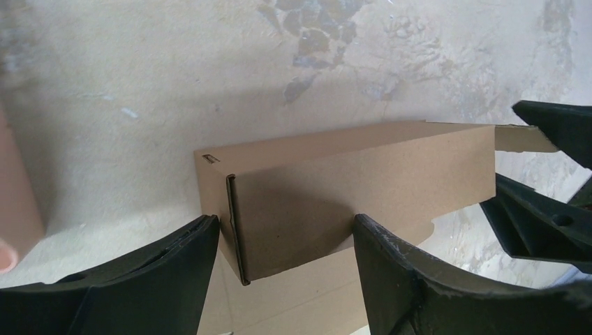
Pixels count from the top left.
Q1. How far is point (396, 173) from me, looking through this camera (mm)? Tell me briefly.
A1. 159 mm.

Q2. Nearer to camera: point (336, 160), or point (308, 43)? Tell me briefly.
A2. Point (336, 160) is closer to the camera.

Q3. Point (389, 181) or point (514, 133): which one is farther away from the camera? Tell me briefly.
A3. Farther: point (514, 133)

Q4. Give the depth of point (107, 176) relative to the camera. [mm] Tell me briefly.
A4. 179 mm, roughly.

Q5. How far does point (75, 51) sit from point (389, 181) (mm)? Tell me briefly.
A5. About 187 mm, straight-line.

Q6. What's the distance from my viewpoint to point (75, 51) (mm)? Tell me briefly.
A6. That's 166 mm.

